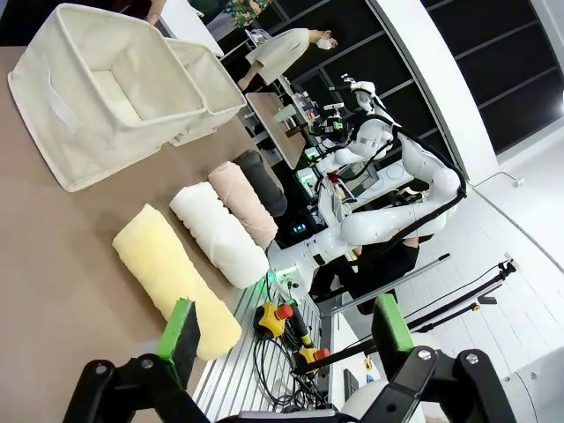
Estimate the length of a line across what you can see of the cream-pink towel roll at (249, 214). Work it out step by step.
Physical size ~ 21.5 cm
Endpoints: (218, 166), (269, 244)
Size in the image = sqrt((269 - 218)**2 + (244 - 166)**2) = 93 px
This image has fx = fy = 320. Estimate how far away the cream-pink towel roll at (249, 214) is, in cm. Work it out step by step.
Depth = focal length * physical size / size in the image = 320 * 21.5 / 93 = 74.0 cm
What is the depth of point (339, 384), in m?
1.03
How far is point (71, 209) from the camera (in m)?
0.35
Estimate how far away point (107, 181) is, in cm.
43.0
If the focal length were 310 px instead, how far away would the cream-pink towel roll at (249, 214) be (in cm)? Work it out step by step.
Depth = focal length * physical size / size in the image = 310 * 21.5 / 93 = 71.7 cm
